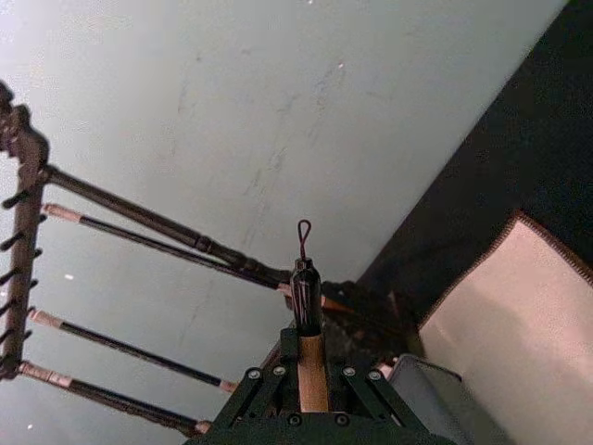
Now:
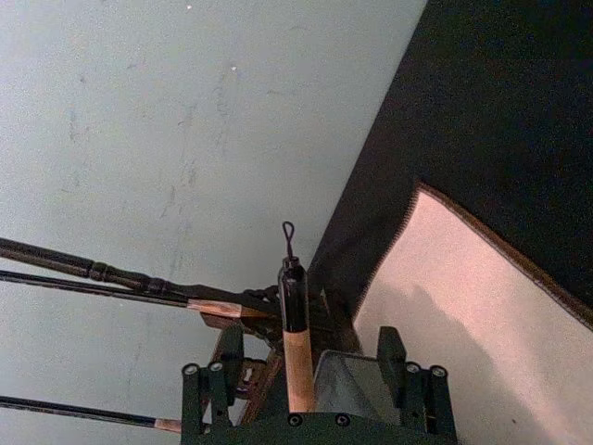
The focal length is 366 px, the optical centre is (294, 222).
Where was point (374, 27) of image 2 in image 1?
[489, 42]
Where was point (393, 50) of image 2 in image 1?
[502, 67]
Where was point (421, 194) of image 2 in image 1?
[518, 223]
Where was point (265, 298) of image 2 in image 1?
[341, 292]
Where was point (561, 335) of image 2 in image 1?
out of view
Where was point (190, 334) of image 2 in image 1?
[246, 306]
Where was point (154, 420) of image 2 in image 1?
[219, 380]
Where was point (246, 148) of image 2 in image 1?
[335, 143]
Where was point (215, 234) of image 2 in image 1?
[289, 219]
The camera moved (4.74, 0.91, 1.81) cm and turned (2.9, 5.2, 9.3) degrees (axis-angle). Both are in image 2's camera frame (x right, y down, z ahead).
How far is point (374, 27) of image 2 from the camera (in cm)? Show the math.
Match in image 1: (489, 42)
Lens distortion: small
Corrected for the turn = (489, 42) rotated by (-2.9, -5.2, -9.3) degrees = (417, 46)
Shift in x = 417 - 374 = 43 px
Pixels from centre = 417 - 294 = 123 px
Depth = (focal length × move right - pixels from centre × move ahead) / shift = (366 × 4.74 - 123 × 1.81) / 43 = (1734.84 - 222.63) / 43 = 1512.21 / 43 = 35.2 cm
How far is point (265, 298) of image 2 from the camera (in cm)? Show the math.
Match in image 1: (341, 292)
Lens distortion: small
Corrected for the turn = (341, 292) rotated by (-2.9, -5.2, -9.3) degrees = (320, 305)
Shift in x = 320 - 265 = 55 px
Pixels from centre = 320 - 294 = 26 px
Depth = (focal length × move right - pixels from centre × move ahead) / shift = (366 × 4.74 - 26 × 1.81) / 55 = (1734.84 - 47.06) / 55 = 1687.78 / 55 = 30.7 cm
